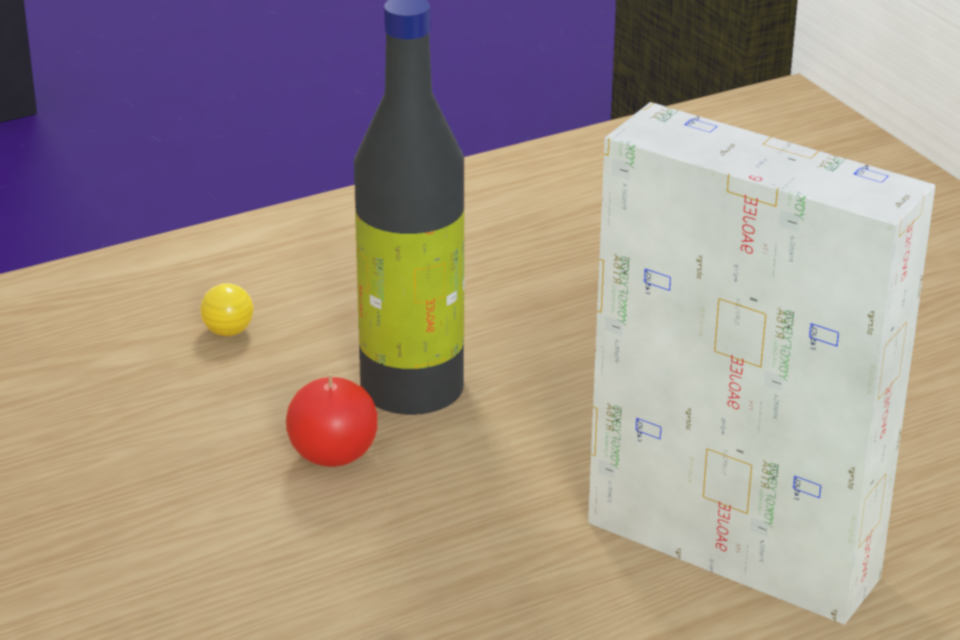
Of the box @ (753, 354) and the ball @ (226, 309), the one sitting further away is the ball.
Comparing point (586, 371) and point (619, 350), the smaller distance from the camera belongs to point (619, 350).
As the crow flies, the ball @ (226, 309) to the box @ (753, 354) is 0.47 metres.
